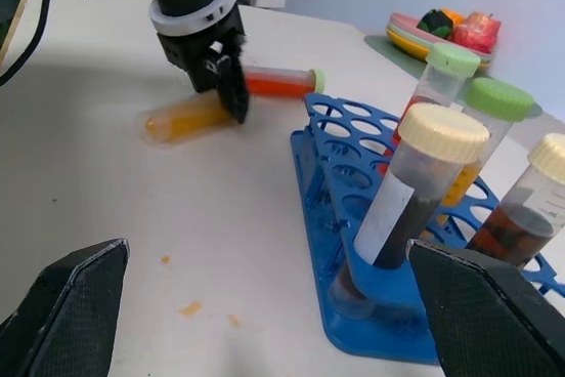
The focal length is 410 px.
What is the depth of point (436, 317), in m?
0.089
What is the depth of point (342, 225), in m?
0.227
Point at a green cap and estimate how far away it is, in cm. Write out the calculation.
Position in the image: (500, 99)
Endpoints: (471, 88), (529, 111)
Apparent span = √((529 - 471)² + (111 - 88)²) = 62 px
Physical span ≈ 3.5 cm
Distance from the camera = focal length · physical span / apparent span = 410 · 3.5 / 62 = 23.1 cm
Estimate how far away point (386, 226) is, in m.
0.195
